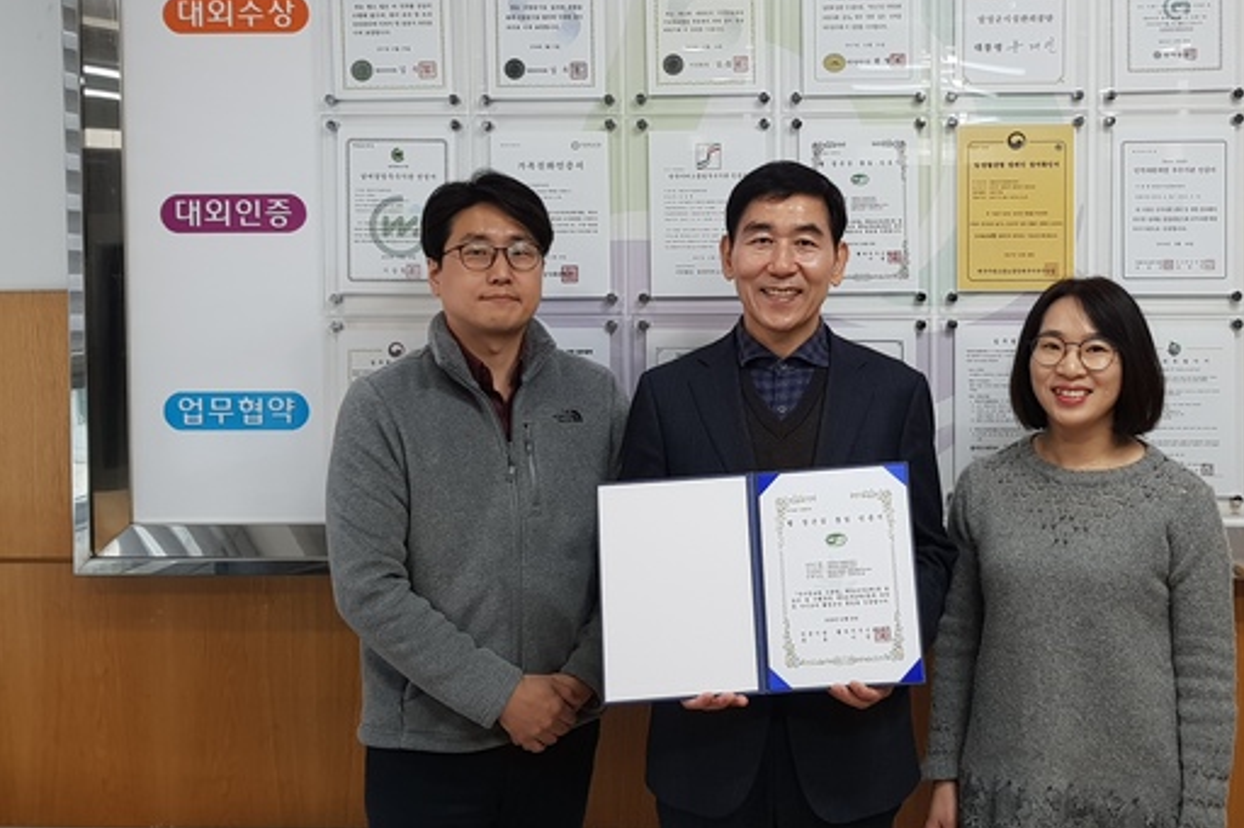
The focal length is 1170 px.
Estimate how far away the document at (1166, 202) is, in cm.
202.7
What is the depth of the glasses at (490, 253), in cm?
179.7
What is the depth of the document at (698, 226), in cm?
205.2
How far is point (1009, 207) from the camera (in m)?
2.032
